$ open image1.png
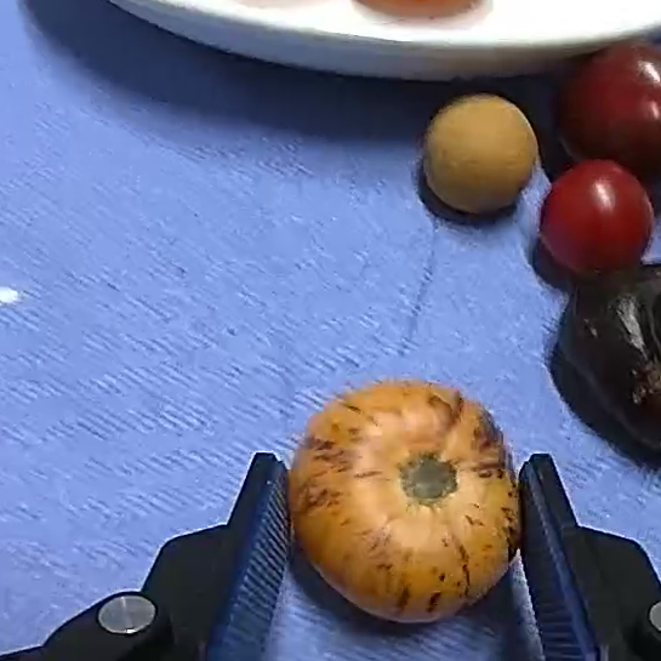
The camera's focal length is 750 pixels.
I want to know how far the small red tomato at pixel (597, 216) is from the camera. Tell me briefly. Approximately 162 millimetres.
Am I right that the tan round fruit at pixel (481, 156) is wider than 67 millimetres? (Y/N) N
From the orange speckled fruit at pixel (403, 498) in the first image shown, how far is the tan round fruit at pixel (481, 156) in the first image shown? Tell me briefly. Roughly 88 millimetres.
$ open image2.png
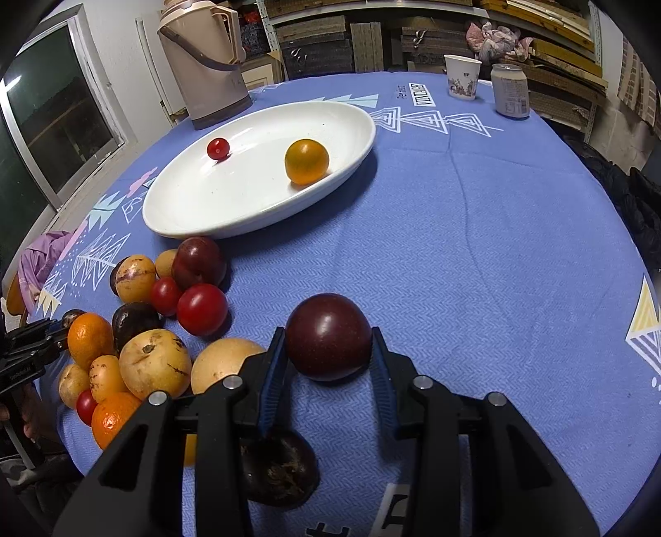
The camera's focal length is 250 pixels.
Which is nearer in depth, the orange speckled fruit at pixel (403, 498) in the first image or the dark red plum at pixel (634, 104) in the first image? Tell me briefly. The orange speckled fruit is closer to the camera.
